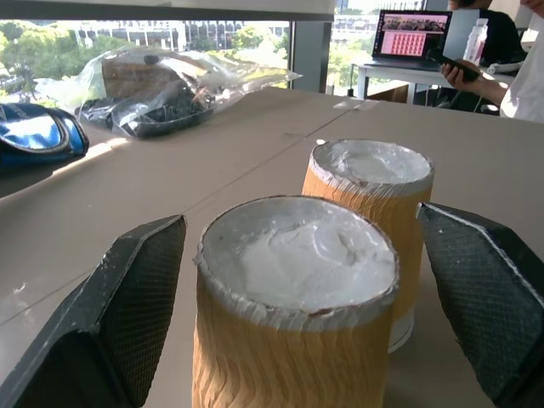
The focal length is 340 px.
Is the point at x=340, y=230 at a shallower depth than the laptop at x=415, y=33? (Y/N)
Y.
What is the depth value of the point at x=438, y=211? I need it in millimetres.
It's roughly 91 mm from the lens.
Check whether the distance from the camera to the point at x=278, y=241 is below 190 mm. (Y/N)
Y.
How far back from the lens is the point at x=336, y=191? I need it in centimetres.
Approximately 12.7 cm.
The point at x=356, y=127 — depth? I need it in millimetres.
Close to 468 mm.
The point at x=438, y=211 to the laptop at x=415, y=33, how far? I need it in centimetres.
Approximately 155.0 cm.
